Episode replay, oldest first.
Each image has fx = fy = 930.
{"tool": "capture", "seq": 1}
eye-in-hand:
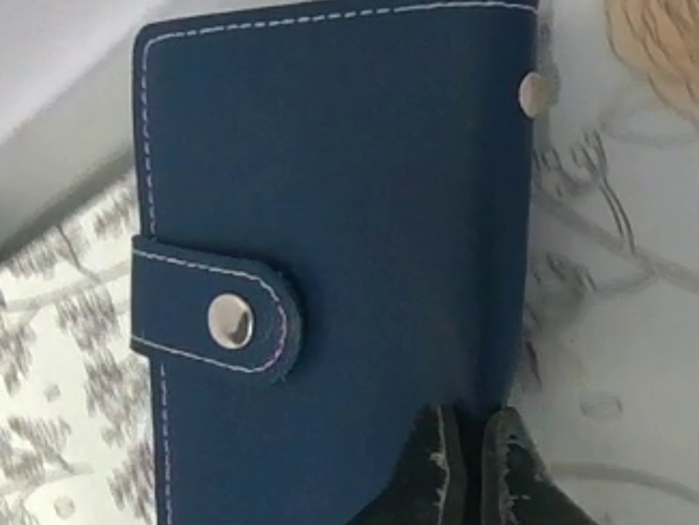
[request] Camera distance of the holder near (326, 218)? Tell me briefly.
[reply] The camera is 154 millimetres from the holder near (326, 218).
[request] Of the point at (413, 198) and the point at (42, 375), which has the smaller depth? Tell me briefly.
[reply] Looks like the point at (413, 198).
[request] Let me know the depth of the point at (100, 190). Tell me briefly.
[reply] It's roughly 228 millimetres from the lens.
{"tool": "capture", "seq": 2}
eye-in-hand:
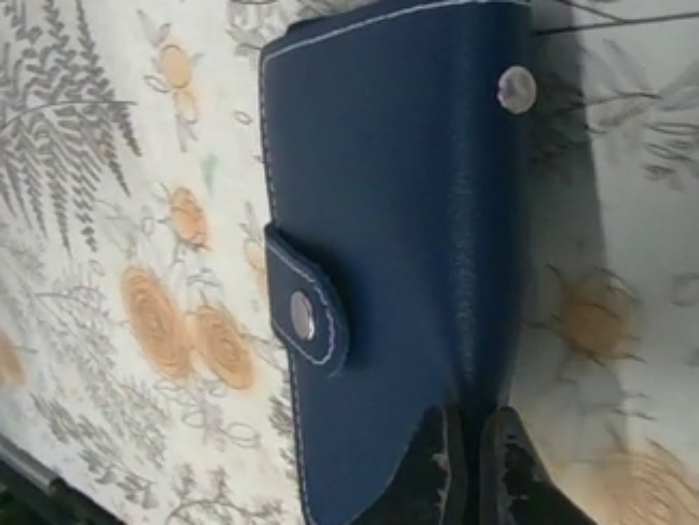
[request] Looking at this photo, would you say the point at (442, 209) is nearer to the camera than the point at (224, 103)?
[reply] Yes.
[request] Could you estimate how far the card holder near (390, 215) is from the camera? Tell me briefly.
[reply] About 157 millimetres from the camera.
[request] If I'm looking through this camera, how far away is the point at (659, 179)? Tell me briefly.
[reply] The depth is 142 millimetres.
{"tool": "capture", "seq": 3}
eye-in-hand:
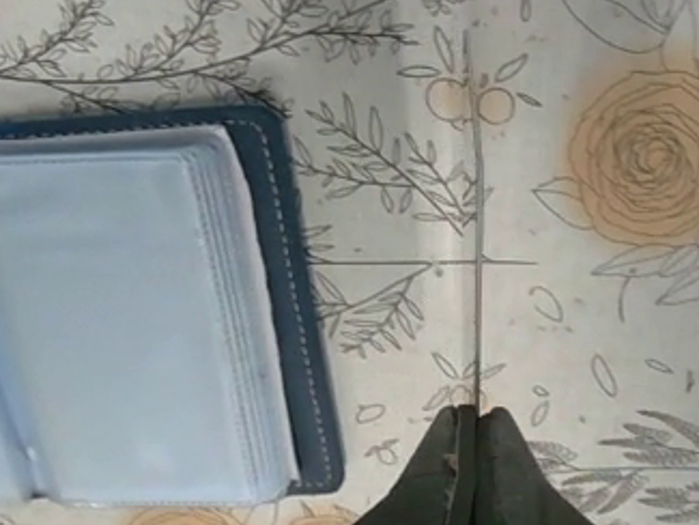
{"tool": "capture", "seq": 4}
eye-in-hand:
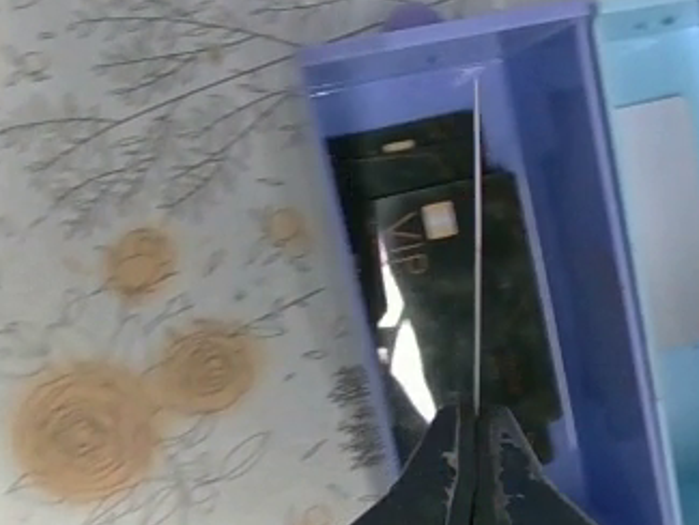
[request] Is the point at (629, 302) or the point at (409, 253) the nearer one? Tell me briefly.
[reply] Going with the point at (629, 302).
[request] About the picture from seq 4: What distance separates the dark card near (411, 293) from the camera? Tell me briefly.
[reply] I'd estimate 301 millimetres.
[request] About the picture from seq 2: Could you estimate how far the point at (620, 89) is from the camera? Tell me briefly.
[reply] The camera is 142 millimetres from the point at (620, 89).
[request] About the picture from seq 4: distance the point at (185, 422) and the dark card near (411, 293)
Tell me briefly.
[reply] About 83 millimetres, straight-line.
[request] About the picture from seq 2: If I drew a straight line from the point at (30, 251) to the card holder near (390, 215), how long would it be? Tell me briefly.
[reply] approx 255 millimetres
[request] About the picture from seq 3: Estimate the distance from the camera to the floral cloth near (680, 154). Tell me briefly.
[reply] It's roughly 199 millimetres from the lens.
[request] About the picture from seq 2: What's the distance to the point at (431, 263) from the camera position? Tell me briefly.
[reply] It's 148 millimetres away.
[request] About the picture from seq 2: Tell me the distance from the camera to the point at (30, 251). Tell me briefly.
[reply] It's about 378 millimetres away.
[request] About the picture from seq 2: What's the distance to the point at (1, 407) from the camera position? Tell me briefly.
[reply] Maybe 502 millimetres.
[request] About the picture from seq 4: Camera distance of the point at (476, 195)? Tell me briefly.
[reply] It's 301 millimetres away.
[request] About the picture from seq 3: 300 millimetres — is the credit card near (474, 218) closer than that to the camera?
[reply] Yes.
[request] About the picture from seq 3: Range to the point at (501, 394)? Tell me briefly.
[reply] It's roughly 233 millimetres from the lens.
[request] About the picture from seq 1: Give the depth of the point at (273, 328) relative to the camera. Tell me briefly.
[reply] Close to 157 millimetres.
